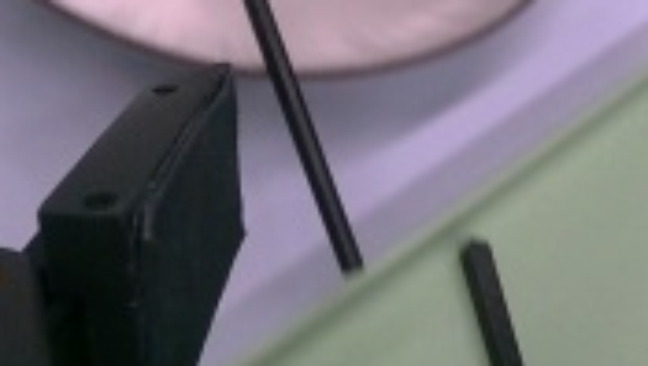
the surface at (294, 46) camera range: 18.0 cm.
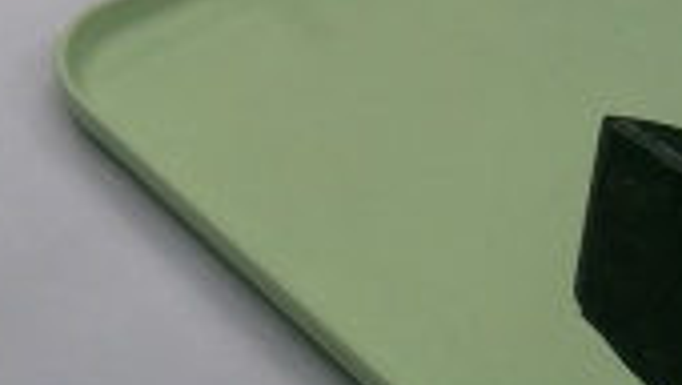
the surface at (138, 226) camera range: 22.0 cm.
